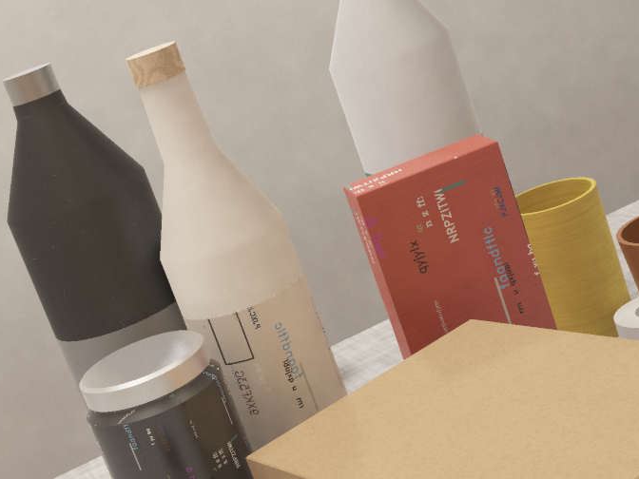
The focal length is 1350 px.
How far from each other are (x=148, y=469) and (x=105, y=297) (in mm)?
121

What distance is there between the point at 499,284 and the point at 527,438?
22.1 cm

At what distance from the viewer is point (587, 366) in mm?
685

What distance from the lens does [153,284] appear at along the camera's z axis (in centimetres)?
80.0

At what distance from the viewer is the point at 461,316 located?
0.842 m

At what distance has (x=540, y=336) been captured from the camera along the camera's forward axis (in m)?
0.743

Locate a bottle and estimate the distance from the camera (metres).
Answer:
(234, 264), 0.759 metres

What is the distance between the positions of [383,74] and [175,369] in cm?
29.6

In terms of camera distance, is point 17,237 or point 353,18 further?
point 353,18

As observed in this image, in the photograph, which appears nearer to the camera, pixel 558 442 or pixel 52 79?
pixel 558 442

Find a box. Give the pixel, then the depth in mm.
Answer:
(448,243), 831 mm

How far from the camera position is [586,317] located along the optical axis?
0.932 m

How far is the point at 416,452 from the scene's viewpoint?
657 mm

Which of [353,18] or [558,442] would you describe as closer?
[558,442]

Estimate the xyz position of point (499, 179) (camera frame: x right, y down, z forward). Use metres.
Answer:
(0.110, -0.037, 0.829)

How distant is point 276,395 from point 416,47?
10.64 inches

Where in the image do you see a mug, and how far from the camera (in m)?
(574, 255), 0.920 m

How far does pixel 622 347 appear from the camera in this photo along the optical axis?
693mm

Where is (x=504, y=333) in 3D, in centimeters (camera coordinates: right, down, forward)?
(10.5, 5.3, 76.7)

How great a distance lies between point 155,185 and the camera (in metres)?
1.327

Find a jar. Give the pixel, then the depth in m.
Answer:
(165, 411), 0.704 m
